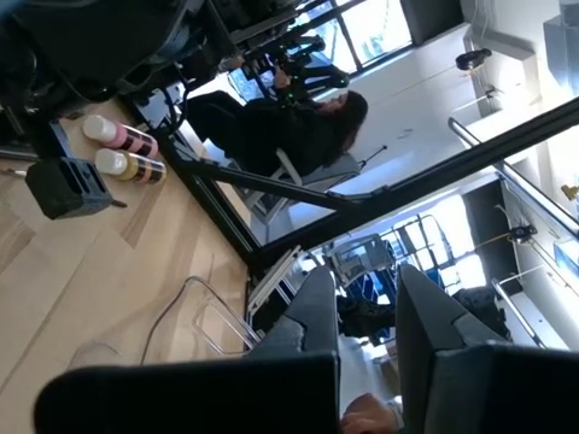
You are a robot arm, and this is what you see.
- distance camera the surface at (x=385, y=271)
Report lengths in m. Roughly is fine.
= 4.9
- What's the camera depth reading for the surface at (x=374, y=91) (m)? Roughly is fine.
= 4.5
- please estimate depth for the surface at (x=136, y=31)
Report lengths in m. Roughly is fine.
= 0.2
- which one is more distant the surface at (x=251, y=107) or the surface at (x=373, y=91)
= surface at (x=373, y=91)
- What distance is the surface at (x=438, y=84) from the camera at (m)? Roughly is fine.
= 4.5
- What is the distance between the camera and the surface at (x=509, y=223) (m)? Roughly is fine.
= 4.7
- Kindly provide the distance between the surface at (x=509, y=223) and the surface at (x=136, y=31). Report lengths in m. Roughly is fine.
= 5.3
